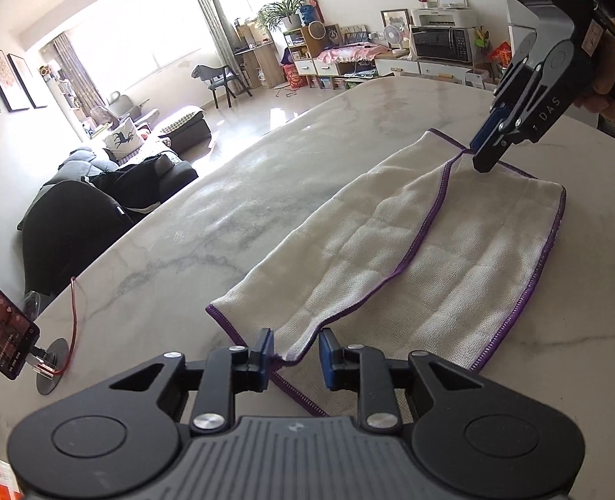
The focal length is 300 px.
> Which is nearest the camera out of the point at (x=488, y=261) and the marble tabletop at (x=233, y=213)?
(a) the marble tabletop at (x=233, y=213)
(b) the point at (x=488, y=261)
b
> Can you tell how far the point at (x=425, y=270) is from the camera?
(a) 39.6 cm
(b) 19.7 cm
b
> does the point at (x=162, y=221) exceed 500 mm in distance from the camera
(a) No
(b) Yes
a
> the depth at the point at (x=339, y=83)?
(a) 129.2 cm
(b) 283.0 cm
b
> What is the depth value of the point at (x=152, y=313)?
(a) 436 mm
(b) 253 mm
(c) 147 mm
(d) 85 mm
b
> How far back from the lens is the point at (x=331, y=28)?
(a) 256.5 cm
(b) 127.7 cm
a
